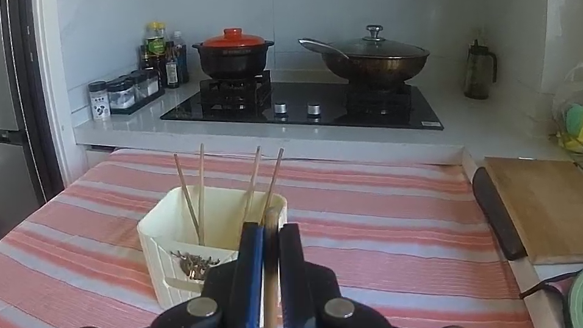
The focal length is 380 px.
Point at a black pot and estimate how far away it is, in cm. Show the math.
Pixel: (218, 62)
Edges: (200, 62), (266, 59)
Apparent span = sqrt((266 - 200)^2 + (62 - 59)^2) = 66 px
Physical span ≈ 19.9 cm
Distance = focal length * physical span / apparent span = 380 * 19.9 / 66 = 114.6 cm
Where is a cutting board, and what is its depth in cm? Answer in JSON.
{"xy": [564, 219], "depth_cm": 42.5}
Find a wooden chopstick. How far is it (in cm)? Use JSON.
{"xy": [184, 191], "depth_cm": 50.0}
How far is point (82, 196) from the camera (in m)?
0.72
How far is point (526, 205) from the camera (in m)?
0.48
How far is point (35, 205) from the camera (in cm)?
106.6
